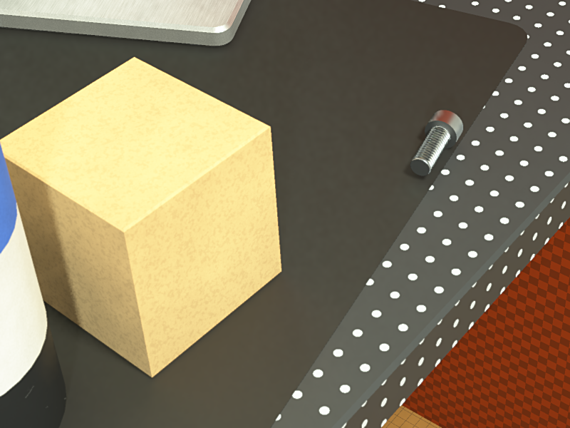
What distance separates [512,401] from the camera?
1146 mm

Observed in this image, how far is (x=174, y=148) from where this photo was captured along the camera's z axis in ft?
1.426

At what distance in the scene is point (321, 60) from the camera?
0.606 metres

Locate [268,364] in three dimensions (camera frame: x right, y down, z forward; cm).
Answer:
(-0.6, 5.8, 45.6)

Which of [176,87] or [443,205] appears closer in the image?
[176,87]

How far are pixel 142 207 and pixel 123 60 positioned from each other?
0.725 feet

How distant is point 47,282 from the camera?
474mm

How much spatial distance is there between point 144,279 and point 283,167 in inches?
5.39

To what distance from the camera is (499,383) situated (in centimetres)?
114.4

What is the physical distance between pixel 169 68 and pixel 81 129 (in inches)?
6.60

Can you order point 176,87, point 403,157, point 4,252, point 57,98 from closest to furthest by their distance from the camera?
point 4,252 → point 176,87 → point 403,157 → point 57,98

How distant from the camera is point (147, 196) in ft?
1.362

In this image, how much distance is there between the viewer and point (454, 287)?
48.2 centimetres

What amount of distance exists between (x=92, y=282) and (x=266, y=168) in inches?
3.05

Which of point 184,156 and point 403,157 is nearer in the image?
point 184,156

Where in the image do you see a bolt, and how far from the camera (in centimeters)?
(437, 140), 53.4 centimeters

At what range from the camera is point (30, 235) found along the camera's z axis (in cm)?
46.0

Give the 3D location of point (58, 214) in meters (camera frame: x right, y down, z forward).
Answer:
(-0.082, 0.000, 0.432)
